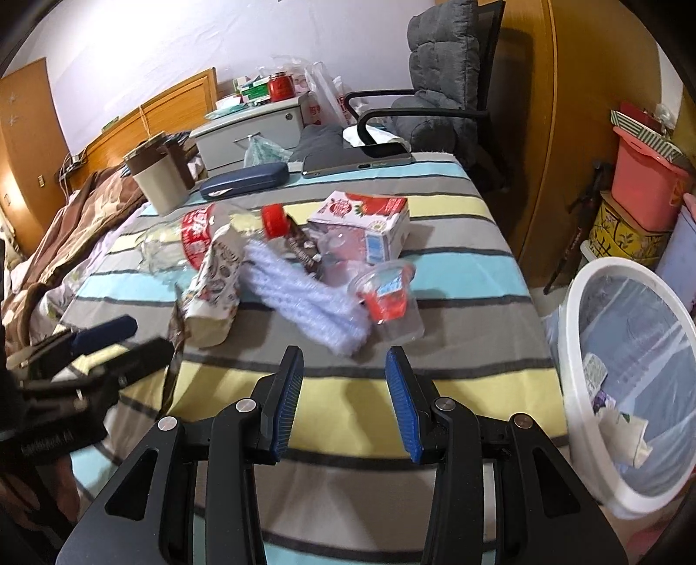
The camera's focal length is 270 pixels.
- Need the farther of pixel 141,319 and pixel 462,111 from the camera.
- Pixel 462,111.
- Looking at this photo, what's the depth of pixel 187,137?
- Maybe 83.2 cm.
- Q: distance between pixel 141,319 and pixel 238,345?
- About 13.0 cm apart.
- What's the distance from my viewpoint to pixel 555,294?
- Close to 70.2 cm.
- camera to pixel 238,345 distance pls
- It's 17.5 cm away.
